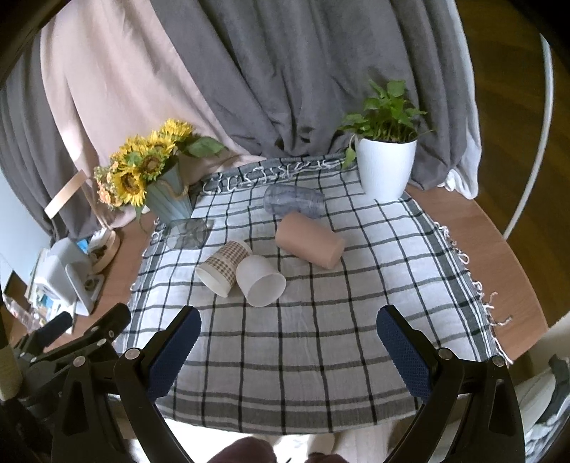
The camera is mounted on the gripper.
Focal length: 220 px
[INFO] closest to lens, the checked cloth or the white cup at (x=262, y=285): the checked cloth
[INFO] estimated width of the white cup at (x=262, y=285): 8.4cm
[INFO] less depth (the patterned cup at (x=216, y=272) vs the white plant pot): the patterned cup
